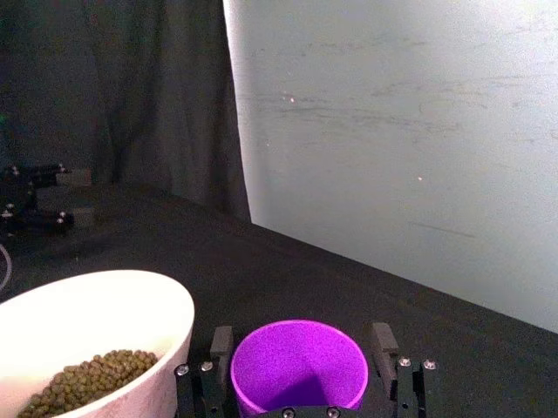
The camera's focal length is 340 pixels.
Prompt: Need the closer of the spot at (480,208) and the spot at (71,367) to the camera.
Response: The spot at (71,367)

Prompt: How far does the spot at (511,241) lie from the point of view of this shot? Answer in centimetres.
Response: 56.9 cm

Prompt: What's the depth to the spot at (411,196)? Answer in centimetres.
Response: 66.2 cm

